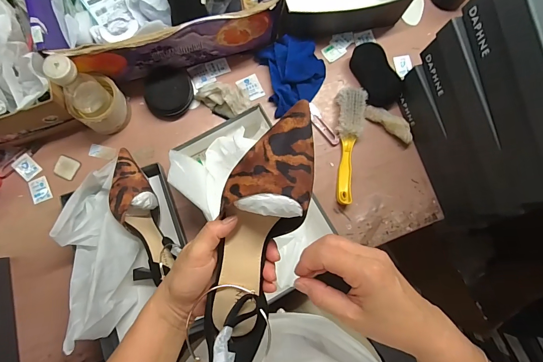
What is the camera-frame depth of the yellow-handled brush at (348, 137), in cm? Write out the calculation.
Opposite edges: (352, 86), (340, 205)
Physical size across the line of sight ≈ 22.9 cm
Apparent size = √((352 - 340)² + (205 - 86)²) = 120 px
Focal length ≈ 320 px
Depth = focal length · physical size / apparent size = 320 · 22.9 / 120 = 61.1 cm
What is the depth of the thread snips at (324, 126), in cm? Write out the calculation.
Opposite edges: (309, 105), (338, 144)
Physical size across the line of sight ≈ 9.7 cm
Apparent size = √((338 - 309)² + (144 - 105)²) = 49 px
Depth = focal length · physical size / apparent size = 320 · 9.7 / 49 = 63.3 cm
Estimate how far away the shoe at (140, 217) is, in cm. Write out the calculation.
Opposite edges: (119, 151), (162, 280)
Physical size across the line of sight ≈ 23.5 cm
Apparent size = √((162 - 119)² + (280 - 151)²) = 136 px
Depth = focal length · physical size / apparent size = 320 · 23.5 / 136 = 55.3 cm
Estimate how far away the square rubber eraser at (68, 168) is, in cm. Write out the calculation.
Opposite edges: (56, 162), (76, 172)
Physical size across the line of sight ≈ 4.3 cm
Apparent size = √((76 - 56)² + (172 - 162)²) = 22 px
Depth = focal length · physical size / apparent size = 320 · 4.3 / 22 = 62.5 cm
